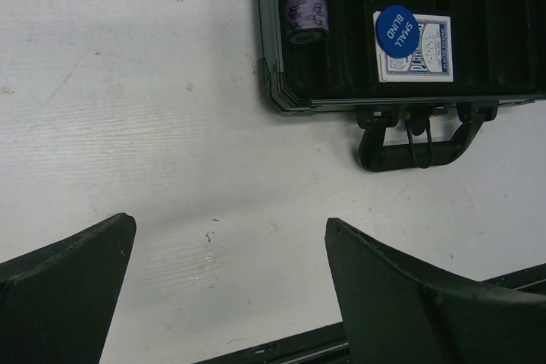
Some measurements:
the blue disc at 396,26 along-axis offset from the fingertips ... 9.0 in
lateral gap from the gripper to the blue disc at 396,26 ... 5.9 in to the right
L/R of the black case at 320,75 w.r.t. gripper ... Right
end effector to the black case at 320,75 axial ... 7.2 in
